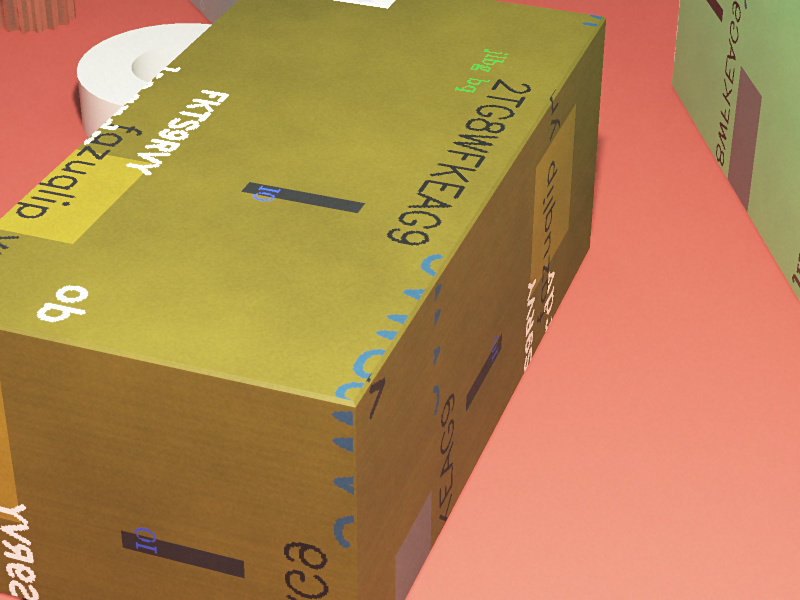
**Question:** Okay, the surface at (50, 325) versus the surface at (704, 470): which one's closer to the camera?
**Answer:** the surface at (50, 325)

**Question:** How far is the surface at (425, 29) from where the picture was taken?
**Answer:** 49 cm

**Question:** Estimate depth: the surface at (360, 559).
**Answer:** 37 cm

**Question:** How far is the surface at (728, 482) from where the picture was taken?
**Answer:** 44 cm

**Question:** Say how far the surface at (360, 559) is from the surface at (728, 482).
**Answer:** 12 cm

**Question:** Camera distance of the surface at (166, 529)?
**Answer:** 38 cm

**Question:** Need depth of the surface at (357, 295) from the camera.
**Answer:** 38 cm

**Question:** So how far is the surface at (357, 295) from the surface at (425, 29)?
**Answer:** 14 cm

